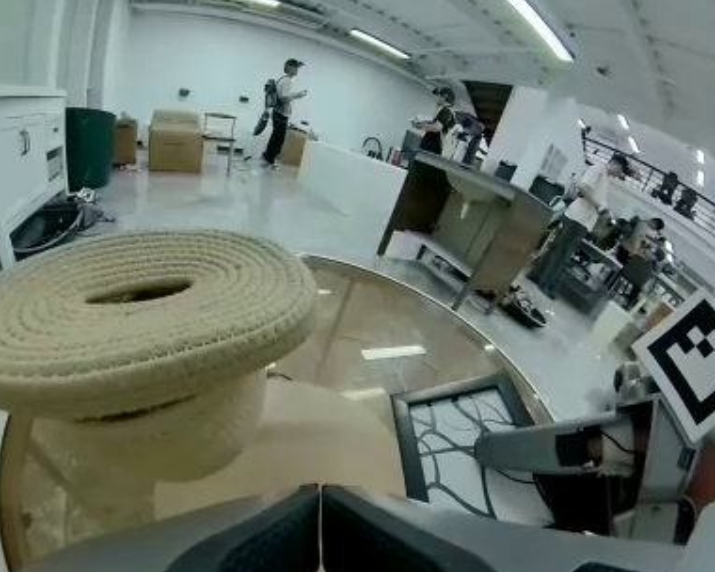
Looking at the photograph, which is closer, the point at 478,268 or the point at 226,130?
the point at 478,268

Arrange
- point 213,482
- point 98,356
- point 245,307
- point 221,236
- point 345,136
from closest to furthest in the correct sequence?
point 98,356, point 245,307, point 221,236, point 213,482, point 345,136

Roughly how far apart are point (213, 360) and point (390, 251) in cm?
227.5

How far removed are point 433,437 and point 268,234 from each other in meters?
1.804

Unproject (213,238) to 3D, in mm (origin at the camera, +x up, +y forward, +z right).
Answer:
(41, 209, -111)

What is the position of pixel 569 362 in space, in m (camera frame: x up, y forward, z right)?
(-0.470, 1.799, 1.538)

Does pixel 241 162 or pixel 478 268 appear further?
pixel 241 162

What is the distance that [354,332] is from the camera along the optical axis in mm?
574

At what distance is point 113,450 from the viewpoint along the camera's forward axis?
0.084m

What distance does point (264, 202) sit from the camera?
8.189 feet

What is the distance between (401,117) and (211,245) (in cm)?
702.3

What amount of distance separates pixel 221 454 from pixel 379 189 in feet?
9.800

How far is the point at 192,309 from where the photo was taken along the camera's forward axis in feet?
0.411

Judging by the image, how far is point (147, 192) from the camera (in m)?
1.975

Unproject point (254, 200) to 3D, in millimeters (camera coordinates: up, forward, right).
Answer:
(791, 2460, -888)

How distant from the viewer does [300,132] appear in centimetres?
503.1

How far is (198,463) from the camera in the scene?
11.9 cm

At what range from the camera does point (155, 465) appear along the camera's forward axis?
10.1cm

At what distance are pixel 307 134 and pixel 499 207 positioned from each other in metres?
4.410

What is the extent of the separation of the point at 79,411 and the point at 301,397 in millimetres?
515

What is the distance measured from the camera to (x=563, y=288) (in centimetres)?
365.1

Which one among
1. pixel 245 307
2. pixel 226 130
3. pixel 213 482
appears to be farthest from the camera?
pixel 226 130

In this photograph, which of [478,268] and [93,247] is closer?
[93,247]
